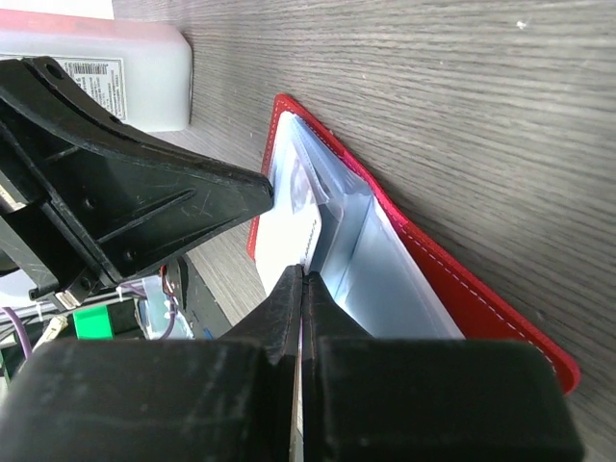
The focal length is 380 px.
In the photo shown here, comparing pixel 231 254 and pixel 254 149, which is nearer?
pixel 254 149

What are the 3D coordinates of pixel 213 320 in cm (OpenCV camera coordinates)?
(-9.5, 8.9, 37.2)

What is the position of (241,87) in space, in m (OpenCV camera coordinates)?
(-0.040, -0.085, 0.222)

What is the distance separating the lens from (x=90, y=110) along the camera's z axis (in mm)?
169

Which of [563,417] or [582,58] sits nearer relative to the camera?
[563,417]

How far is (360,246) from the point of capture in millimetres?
143

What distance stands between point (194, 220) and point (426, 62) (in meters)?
0.12

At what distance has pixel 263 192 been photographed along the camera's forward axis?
0.587 feet

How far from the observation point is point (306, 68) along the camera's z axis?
0.16m

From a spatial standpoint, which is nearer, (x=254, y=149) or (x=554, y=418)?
(x=554, y=418)

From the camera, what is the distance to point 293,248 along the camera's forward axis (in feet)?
0.52

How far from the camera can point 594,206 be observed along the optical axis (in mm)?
80

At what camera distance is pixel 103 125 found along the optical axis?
0.17 meters

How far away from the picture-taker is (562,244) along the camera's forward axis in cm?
8.7

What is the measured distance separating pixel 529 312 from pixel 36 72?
202mm
